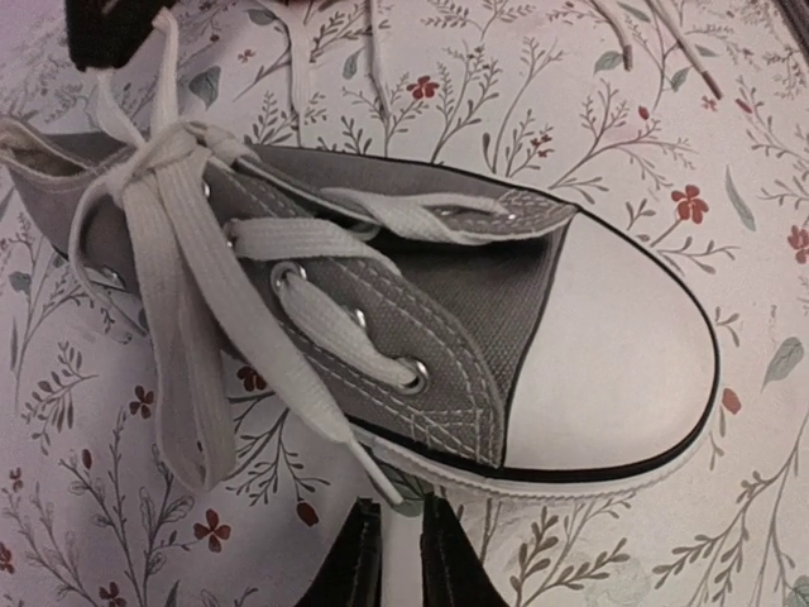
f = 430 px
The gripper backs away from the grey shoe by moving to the left.
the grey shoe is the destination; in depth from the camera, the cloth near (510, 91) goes closer
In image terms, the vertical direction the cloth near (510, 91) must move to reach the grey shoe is down.
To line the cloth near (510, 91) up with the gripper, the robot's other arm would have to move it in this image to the left.
